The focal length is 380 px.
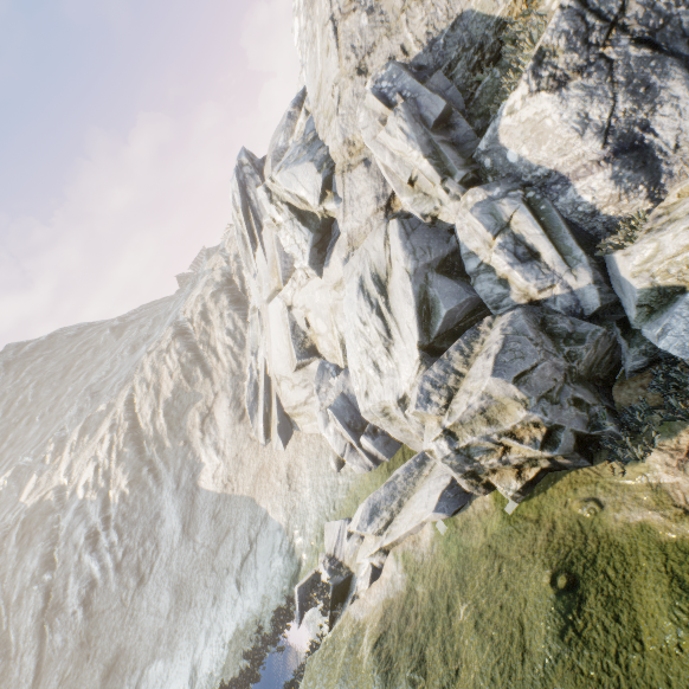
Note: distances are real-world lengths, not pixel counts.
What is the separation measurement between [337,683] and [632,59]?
44.3ft

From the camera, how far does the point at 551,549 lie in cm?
620

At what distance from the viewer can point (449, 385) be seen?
8.09m

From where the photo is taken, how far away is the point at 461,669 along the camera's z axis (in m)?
6.17

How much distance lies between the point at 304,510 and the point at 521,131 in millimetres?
15138

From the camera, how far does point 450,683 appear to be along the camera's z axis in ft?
20.1

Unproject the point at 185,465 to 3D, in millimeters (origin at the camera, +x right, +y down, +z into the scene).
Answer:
(-11793, 8941, 28021)

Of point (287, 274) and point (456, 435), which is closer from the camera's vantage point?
point (456, 435)

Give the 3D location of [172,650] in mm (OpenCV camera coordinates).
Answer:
(-8422, 14911, 18694)

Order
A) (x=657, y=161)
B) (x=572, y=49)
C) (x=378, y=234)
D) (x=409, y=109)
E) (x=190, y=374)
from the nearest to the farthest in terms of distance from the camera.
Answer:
(x=657, y=161) < (x=572, y=49) < (x=409, y=109) < (x=378, y=234) < (x=190, y=374)

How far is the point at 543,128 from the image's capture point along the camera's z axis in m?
7.66

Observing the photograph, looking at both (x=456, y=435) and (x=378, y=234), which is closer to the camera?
(x=456, y=435)

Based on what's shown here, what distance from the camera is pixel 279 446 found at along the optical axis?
2070 cm

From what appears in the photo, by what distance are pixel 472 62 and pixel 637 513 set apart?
9.92 meters

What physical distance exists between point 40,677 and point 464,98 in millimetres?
37292

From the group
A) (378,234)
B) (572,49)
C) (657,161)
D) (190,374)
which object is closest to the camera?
(657,161)

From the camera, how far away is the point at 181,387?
1334 inches

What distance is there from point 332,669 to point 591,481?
734 cm

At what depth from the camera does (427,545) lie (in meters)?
8.94

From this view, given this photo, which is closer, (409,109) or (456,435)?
(456,435)

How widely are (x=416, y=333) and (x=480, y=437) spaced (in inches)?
123

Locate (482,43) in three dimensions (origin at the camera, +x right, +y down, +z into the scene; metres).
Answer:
(3.24, -7.09, 8.80)

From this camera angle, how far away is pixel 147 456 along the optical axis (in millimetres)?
32328
